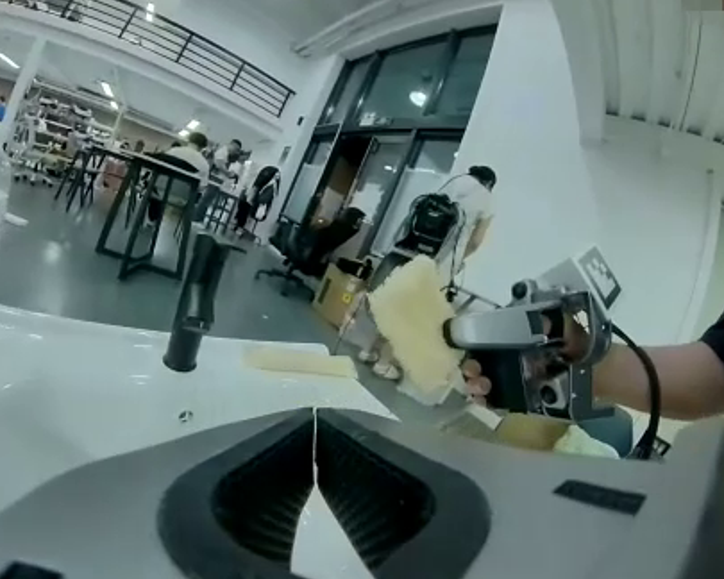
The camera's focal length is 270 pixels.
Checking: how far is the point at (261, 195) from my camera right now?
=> 15.8 feet.
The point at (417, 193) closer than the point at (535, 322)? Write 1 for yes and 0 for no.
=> 0
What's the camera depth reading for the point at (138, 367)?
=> 0.8 feet.
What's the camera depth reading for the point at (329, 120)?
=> 15.9 feet.
